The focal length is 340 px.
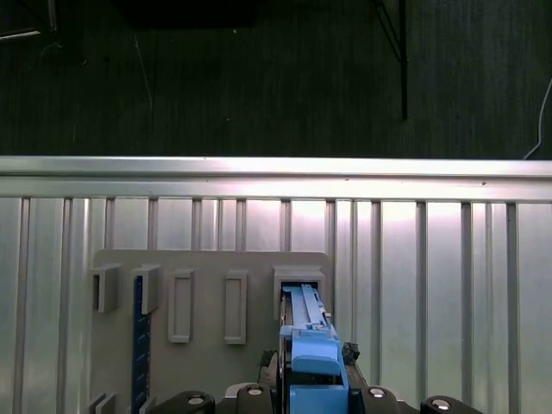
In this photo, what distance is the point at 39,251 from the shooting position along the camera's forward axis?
0.299 meters

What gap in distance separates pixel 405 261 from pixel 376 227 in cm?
3.9

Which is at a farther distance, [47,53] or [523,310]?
[47,53]

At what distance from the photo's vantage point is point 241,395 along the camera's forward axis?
0.109 meters

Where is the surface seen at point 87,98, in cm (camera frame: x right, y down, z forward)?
(-60.9, -36.2, 109.3)

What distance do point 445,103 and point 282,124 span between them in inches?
19.65

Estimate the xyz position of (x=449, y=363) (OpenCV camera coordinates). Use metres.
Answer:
(0.152, 0.134, 0.296)

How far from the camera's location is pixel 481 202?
29.9 cm

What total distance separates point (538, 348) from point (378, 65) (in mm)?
940

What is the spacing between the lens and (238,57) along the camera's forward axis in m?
1.065

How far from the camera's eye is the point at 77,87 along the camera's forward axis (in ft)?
3.598

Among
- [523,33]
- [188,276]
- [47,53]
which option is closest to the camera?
[188,276]

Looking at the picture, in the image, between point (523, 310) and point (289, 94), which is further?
point (289, 94)

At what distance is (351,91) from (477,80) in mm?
384

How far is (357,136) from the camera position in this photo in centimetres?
103.5

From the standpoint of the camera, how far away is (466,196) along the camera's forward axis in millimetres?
299

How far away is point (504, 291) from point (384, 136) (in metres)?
0.803

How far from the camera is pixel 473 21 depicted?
1036mm

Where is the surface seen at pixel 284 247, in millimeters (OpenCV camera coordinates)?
(7, 32, 299)

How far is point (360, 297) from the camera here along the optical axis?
11.73 inches

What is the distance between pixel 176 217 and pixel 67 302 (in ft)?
0.401

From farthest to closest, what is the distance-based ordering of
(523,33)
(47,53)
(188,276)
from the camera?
(47,53), (523,33), (188,276)

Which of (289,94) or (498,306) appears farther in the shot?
(289,94)
